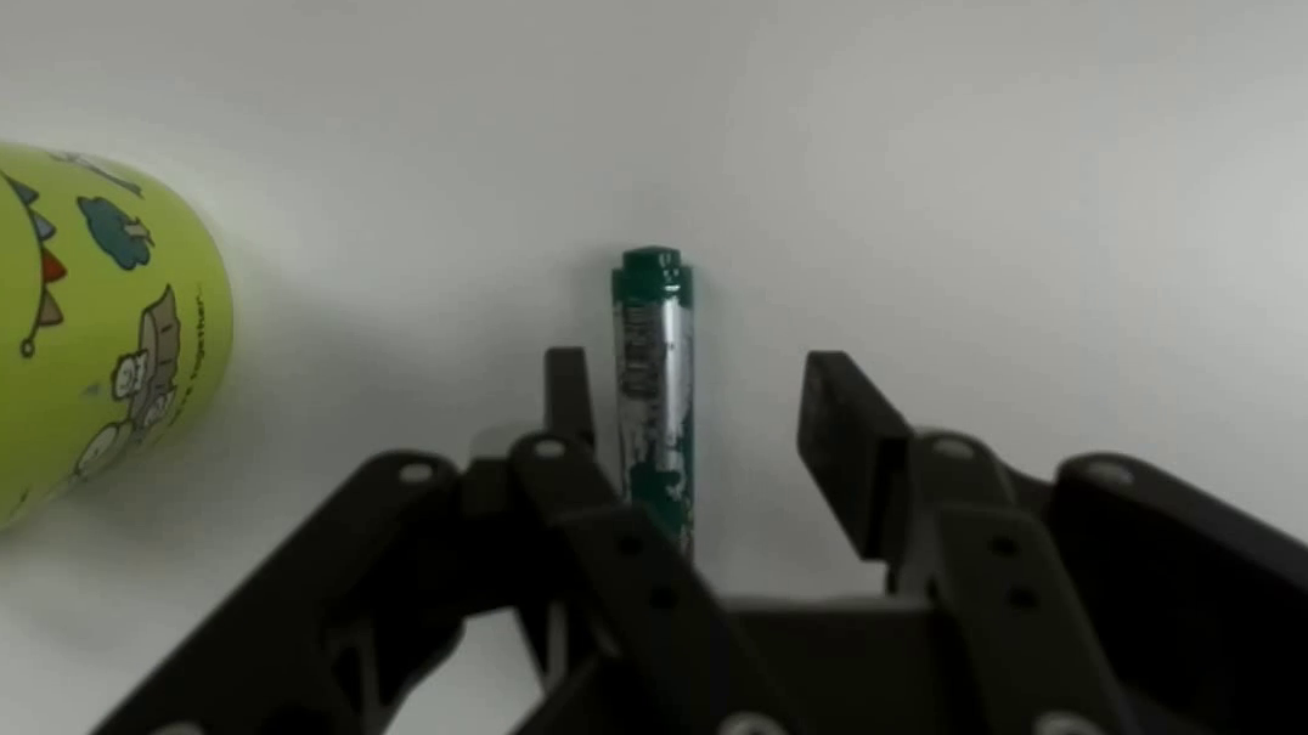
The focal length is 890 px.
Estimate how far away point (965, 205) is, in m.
0.22
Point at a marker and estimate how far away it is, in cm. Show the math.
Location: (654, 382)
Opposite edges: (616, 401), (693, 401)
Apparent size = 693 - 616 = 77 px
Physical size ≈ 1.8 cm
Distance = focal length · physical size / apparent size = 890 · 1.8 / 77 = 20.8 cm
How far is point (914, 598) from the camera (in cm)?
10.2
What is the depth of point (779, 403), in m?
0.23
